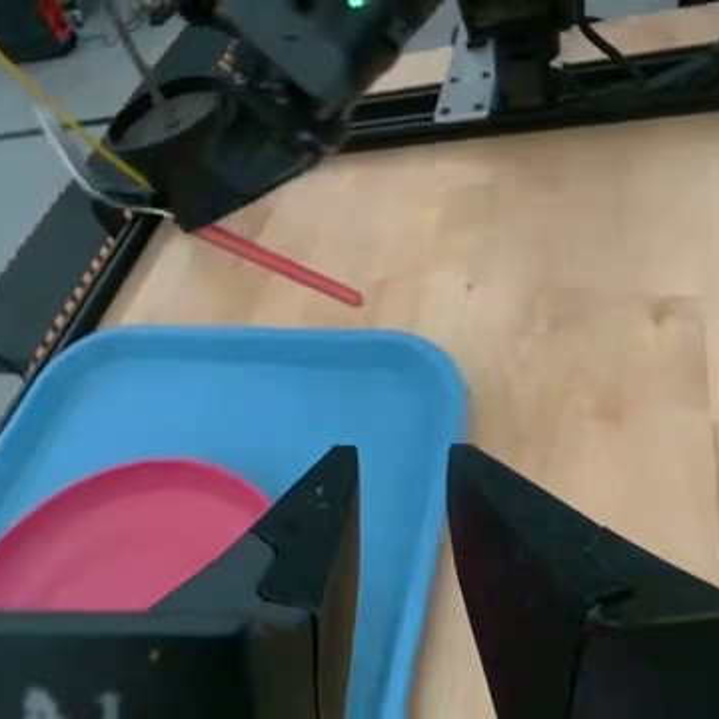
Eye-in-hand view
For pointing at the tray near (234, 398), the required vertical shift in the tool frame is down.
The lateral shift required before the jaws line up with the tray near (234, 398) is 9.3cm to the left.
